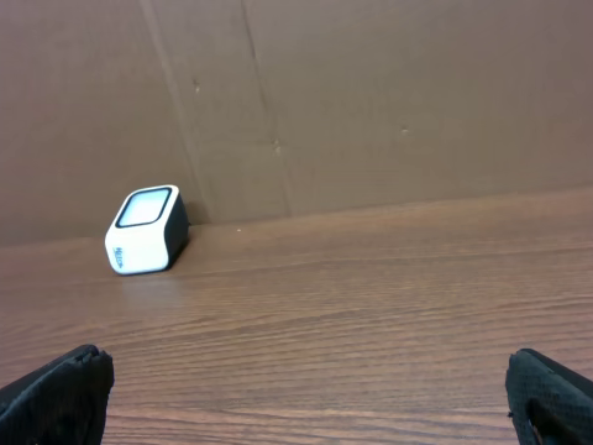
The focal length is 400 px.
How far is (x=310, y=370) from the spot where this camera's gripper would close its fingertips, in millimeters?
269

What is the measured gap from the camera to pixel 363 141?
59.1cm

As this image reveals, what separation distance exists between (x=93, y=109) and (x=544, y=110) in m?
0.682

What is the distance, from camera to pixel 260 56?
0.569 meters

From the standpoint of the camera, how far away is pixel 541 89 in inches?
20.15

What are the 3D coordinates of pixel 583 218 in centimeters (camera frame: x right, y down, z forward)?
(35.4, -0.5, 47.2)

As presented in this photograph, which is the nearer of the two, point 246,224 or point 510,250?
point 510,250

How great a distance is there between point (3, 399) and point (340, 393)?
284 millimetres

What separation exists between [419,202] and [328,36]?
0.906 feet

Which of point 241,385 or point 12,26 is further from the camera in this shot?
point 12,26

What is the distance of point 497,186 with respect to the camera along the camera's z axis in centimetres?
57.8

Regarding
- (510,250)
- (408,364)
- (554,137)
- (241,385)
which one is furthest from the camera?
(554,137)

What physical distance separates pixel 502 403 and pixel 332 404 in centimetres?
12.3

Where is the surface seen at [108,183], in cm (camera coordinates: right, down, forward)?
(-33.3, -6.9, 72.5)

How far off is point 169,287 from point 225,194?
0.668 ft

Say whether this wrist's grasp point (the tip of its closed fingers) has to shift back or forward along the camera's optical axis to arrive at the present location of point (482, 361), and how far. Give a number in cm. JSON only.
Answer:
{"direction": "forward", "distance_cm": 22.0}

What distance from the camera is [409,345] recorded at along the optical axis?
347mm

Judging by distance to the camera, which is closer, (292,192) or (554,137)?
(554,137)

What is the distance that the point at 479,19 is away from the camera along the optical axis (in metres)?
0.493

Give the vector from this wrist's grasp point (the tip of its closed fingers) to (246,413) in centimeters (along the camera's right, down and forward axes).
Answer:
(-4.4, 11.8, 22.7)

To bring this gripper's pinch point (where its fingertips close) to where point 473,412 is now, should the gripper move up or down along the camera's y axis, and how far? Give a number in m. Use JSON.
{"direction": "down", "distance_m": 0.100}

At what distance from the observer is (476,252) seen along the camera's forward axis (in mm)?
455

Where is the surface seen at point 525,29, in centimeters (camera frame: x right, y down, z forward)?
(29.0, -24.5, 48.7)

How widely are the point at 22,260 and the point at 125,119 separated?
1.055 ft

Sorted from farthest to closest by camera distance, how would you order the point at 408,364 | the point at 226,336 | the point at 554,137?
the point at 554,137
the point at 226,336
the point at 408,364

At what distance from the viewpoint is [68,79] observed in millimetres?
653

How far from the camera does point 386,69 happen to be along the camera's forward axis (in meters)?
0.543
